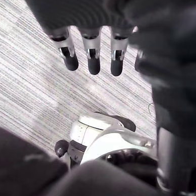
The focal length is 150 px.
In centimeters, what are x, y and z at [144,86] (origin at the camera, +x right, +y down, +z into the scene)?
(18.1, -4.5, 58.2)

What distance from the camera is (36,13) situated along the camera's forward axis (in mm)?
91

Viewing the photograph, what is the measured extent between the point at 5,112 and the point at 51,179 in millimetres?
627

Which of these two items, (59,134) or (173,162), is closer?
(173,162)

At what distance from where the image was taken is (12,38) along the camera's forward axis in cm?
60.2

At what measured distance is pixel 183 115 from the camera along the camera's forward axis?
5.9 centimetres

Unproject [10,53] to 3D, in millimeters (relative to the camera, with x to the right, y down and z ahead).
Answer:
(-316, -162, 601)

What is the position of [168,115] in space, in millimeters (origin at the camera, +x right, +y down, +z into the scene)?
(30, 7, 62)

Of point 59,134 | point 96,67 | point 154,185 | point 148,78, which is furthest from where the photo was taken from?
point 59,134

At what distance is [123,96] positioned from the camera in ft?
1.91

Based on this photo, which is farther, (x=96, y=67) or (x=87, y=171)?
(x=96, y=67)

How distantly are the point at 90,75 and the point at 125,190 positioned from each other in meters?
0.55

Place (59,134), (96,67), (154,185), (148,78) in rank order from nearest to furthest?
(148,78) → (154,185) → (96,67) → (59,134)

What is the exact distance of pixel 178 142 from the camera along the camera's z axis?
64 mm

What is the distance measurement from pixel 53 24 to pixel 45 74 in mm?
529

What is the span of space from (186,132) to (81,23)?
77 mm

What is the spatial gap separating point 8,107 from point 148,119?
0.53 meters

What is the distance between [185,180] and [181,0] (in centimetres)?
7.4

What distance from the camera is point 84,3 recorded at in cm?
7.4

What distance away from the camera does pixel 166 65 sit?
57mm

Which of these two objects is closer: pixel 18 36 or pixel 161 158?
pixel 161 158

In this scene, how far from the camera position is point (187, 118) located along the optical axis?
0.06 metres

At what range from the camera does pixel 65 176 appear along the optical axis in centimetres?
6.3
